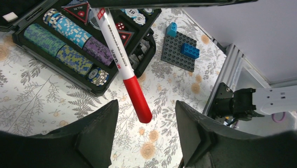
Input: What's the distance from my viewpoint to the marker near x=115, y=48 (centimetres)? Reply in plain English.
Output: I'd say 10.6 centimetres.
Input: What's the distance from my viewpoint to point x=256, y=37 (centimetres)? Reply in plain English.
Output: I'd say 60.4 centimetres.
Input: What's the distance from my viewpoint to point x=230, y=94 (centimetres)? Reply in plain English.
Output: I'd say 57.2 centimetres.
